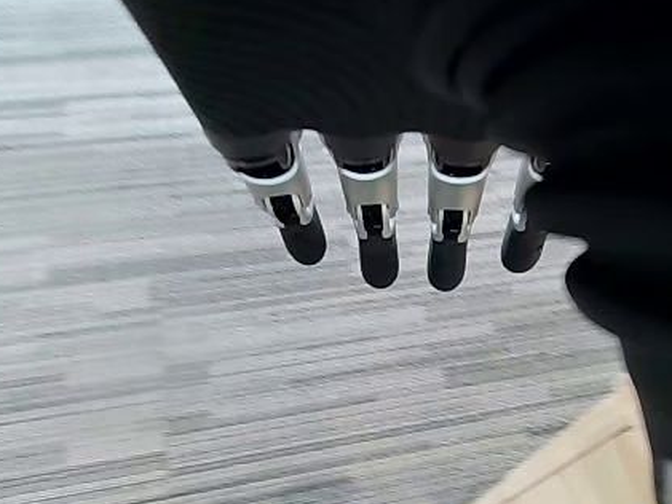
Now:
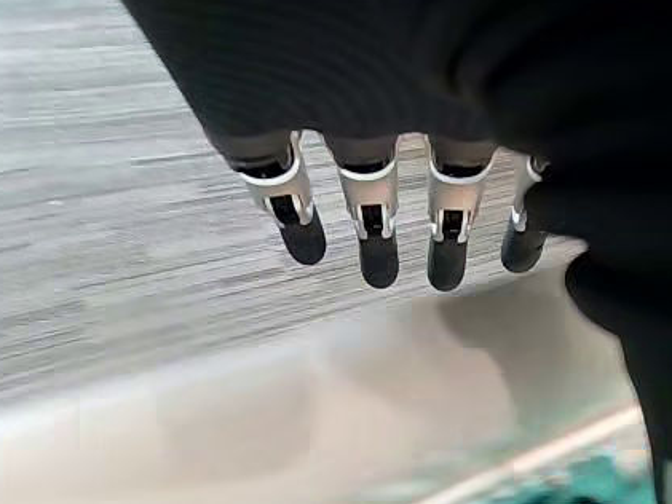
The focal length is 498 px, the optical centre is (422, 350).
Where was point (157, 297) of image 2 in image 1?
hidden
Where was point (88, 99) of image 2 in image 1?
hidden
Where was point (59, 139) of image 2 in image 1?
hidden
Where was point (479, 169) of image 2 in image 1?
on the gripper
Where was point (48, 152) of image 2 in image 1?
hidden
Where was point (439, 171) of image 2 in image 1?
on the gripper
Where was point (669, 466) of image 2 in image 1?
on the gripper
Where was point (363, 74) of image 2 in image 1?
on the gripper
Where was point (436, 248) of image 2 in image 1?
on the gripper
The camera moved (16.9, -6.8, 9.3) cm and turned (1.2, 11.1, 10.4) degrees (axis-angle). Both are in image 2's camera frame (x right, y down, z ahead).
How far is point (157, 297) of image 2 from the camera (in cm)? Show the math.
Match in image 1: hidden, so can't triangulate
Estimated depth ≈ 56.7 cm
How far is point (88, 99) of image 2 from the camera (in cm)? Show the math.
Match in image 1: hidden, so can't triangulate
Estimated depth ≈ 66.3 cm
